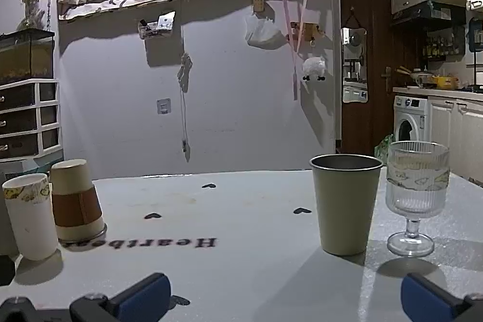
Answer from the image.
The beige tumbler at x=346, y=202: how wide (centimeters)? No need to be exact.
6
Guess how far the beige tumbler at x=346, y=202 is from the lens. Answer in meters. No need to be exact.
0.38
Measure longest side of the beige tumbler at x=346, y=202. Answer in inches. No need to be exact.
5
